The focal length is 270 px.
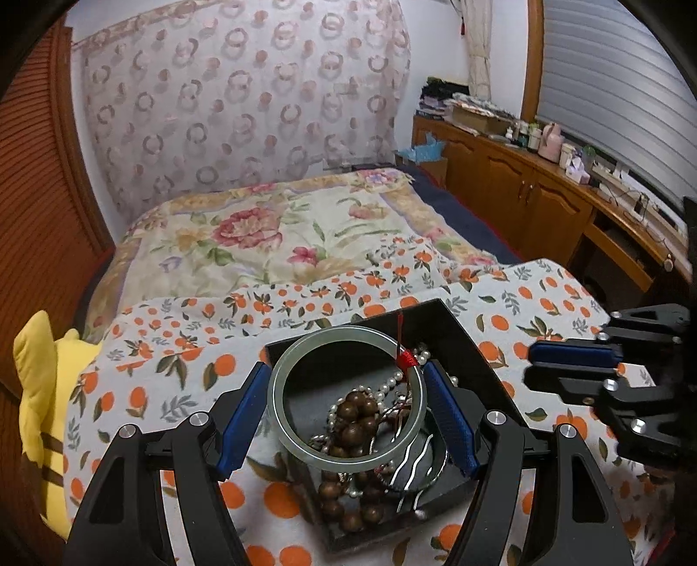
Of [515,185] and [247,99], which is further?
[247,99]

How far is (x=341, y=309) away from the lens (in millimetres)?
601

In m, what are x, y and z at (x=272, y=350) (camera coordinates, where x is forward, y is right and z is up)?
(0.158, -0.047, -0.033)

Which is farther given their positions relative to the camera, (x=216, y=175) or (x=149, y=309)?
(x=216, y=175)

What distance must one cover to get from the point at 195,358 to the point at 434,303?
20.8cm

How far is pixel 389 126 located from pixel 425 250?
1.61 m

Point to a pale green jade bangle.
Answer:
(344, 334)

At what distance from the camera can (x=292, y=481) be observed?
147mm

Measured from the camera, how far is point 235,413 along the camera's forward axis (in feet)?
0.26

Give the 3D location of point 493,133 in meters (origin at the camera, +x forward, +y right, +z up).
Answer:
(1.245, 0.897, 1.008)

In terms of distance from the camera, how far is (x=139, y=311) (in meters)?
0.42

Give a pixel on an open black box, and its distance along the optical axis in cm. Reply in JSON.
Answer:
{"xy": [462, 340], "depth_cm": 17.0}

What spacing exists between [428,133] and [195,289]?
6.232ft

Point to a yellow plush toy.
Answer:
[39, 392]

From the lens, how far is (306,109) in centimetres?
148.7

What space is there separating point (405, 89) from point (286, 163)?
3.598 feet

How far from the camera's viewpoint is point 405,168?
127.5 centimetres

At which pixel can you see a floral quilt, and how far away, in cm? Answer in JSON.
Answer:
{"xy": [270, 235], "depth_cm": 84.9}

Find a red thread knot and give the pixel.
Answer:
[404, 359]

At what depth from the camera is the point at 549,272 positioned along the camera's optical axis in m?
0.31

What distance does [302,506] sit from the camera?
13.4 centimetres

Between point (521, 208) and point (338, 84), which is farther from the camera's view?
point (338, 84)

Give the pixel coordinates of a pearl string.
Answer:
(388, 385)
